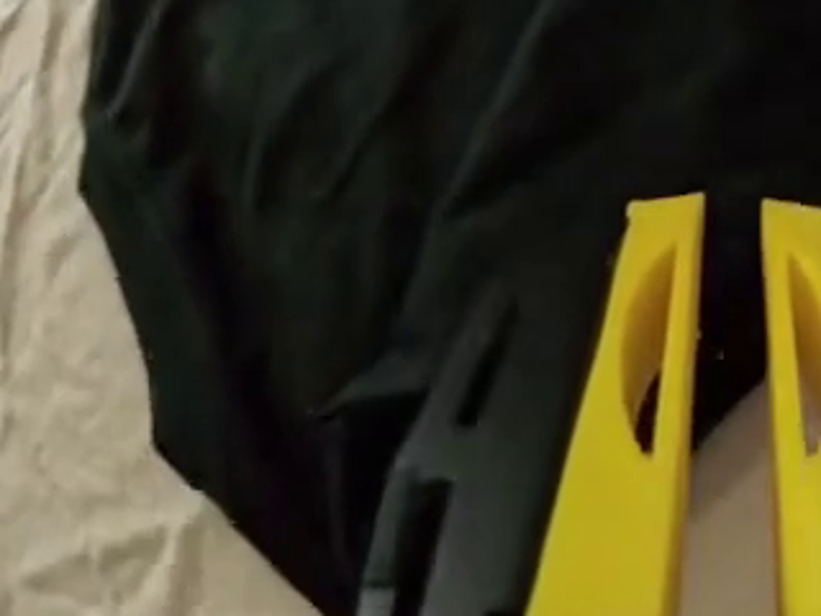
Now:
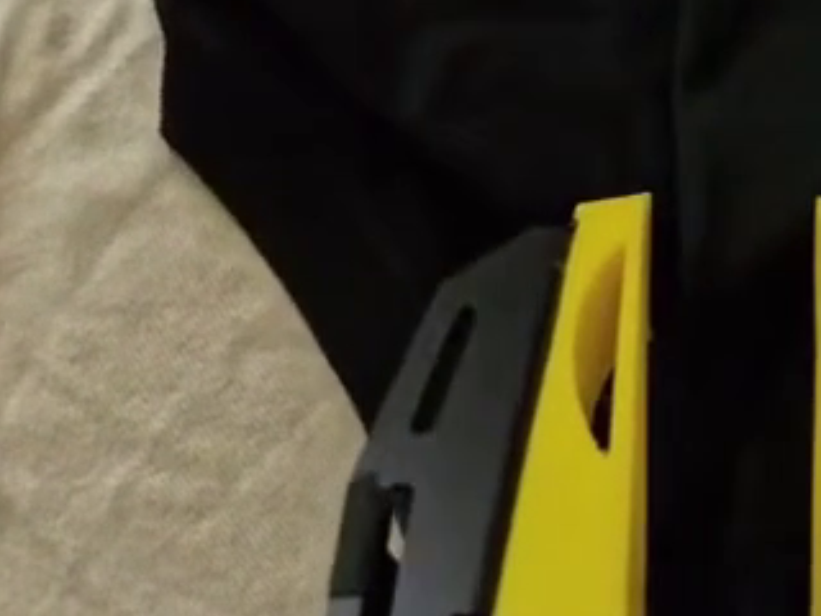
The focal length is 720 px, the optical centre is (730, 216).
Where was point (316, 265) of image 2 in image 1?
[140, 253]
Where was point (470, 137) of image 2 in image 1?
[223, 156]
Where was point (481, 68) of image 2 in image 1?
[232, 109]
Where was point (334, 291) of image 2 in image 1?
[145, 266]
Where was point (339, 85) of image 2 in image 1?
[154, 143]
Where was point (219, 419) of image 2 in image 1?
[105, 356]
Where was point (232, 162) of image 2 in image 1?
[110, 203]
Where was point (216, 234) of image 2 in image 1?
[111, 248]
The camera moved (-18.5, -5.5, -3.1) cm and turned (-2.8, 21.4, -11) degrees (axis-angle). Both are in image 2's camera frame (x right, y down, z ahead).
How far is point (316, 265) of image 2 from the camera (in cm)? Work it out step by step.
In image 1: (140, 253)
Lens distortion: too large to triangulate
Estimated depth ≈ 15.0 cm
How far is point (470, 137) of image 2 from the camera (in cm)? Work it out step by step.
In image 1: (223, 156)
Lens distortion: too large to triangulate
Estimated depth ≈ 17.5 cm
